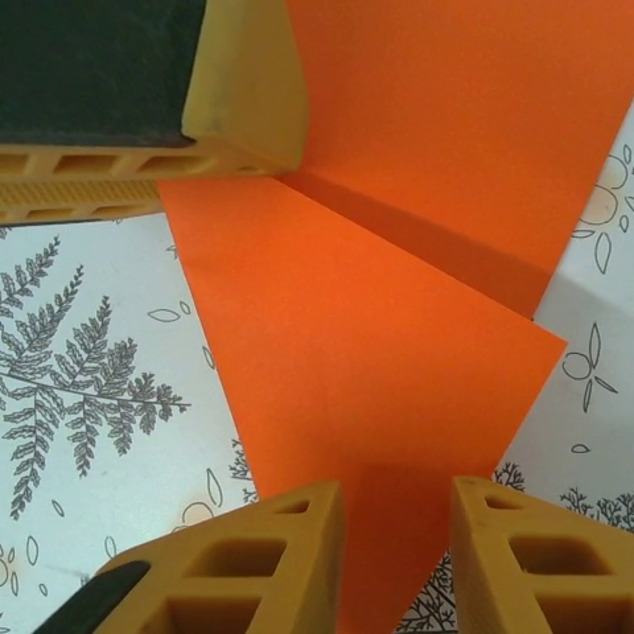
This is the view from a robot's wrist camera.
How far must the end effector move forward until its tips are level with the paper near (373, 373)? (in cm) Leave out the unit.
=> 3.0
